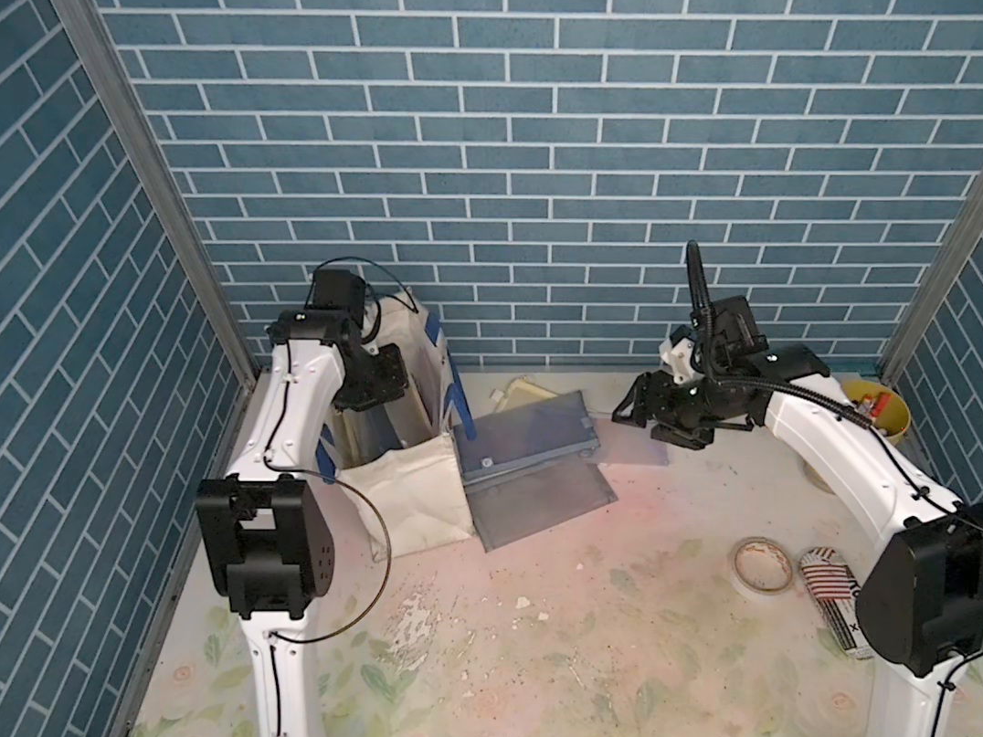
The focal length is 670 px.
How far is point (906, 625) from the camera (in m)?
0.52
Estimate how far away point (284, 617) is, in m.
0.61
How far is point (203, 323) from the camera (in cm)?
113.0
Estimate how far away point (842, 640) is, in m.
0.89
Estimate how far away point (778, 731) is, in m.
0.84
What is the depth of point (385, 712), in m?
0.85
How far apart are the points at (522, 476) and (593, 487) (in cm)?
11.5
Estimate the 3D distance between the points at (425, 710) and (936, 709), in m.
0.57
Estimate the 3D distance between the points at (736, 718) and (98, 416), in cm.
89.0
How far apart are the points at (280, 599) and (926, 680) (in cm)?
55.9
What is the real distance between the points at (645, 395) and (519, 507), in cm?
32.3
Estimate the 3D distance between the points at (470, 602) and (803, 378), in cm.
55.0
